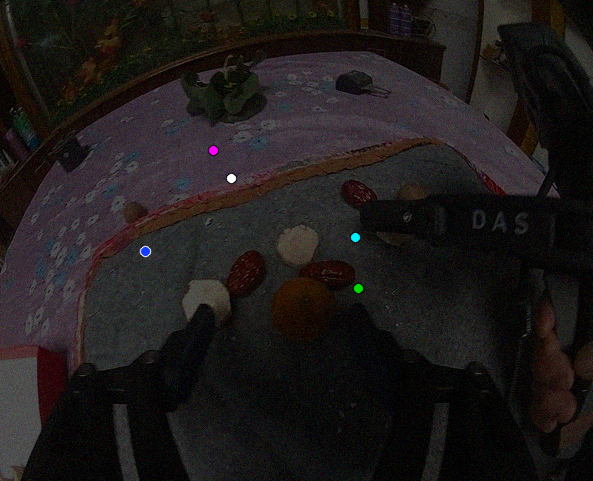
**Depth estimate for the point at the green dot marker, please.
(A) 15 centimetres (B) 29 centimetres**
(A) 15 centimetres

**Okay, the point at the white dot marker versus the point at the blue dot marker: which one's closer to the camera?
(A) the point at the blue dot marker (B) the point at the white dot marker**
(A) the point at the blue dot marker

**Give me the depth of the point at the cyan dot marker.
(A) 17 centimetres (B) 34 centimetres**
(A) 17 centimetres

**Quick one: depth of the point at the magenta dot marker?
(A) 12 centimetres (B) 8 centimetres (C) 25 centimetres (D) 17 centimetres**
(C) 25 centimetres

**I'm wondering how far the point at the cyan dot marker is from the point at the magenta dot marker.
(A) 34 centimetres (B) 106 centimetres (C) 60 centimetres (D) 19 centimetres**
(D) 19 centimetres

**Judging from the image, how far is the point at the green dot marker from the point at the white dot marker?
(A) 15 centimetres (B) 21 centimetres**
(A) 15 centimetres

